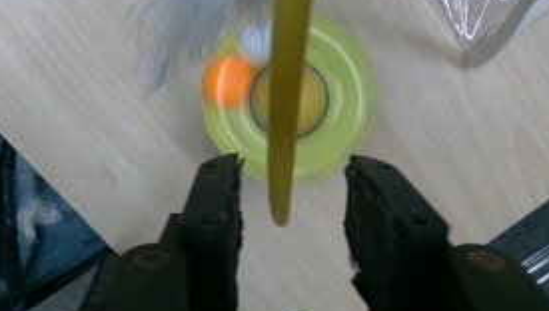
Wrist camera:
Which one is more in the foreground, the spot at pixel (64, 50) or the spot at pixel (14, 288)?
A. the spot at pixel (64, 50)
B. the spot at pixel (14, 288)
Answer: A. the spot at pixel (64, 50)
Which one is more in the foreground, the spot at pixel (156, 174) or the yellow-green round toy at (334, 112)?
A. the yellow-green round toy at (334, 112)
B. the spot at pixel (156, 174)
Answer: A. the yellow-green round toy at (334, 112)
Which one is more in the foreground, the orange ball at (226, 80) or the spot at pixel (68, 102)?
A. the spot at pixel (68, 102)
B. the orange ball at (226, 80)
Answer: B. the orange ball at (226, 80)
